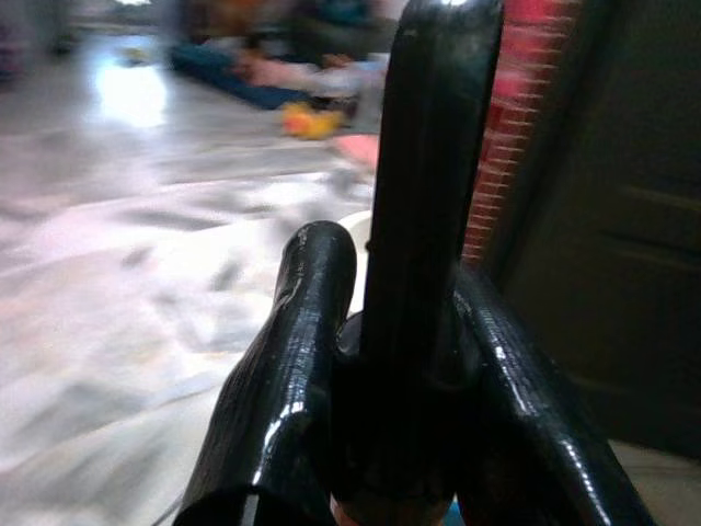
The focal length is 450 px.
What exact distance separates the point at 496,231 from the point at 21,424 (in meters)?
0.956

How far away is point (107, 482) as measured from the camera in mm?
795

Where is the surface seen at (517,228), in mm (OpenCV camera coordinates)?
(292, -58, 799)

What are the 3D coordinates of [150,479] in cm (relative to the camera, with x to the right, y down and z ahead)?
(-37.1, 39.8, 80.7)

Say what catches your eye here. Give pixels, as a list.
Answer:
- dark upright handle (426,164)

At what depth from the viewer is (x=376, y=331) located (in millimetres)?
60

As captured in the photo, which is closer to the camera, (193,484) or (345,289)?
(193,484)

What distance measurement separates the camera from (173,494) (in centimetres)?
79.5

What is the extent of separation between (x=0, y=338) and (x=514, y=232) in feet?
3.644

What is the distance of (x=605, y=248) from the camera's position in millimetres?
799

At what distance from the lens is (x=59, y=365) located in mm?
956

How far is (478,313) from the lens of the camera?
7.0 centimetres

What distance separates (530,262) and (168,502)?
2.573 ft

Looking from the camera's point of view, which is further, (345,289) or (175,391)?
(175,391)

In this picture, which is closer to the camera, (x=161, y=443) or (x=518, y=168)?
(x=518, y=168)

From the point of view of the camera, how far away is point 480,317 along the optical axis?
0.069m

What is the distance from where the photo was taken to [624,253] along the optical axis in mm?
797

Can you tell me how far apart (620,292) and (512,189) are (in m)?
0.309
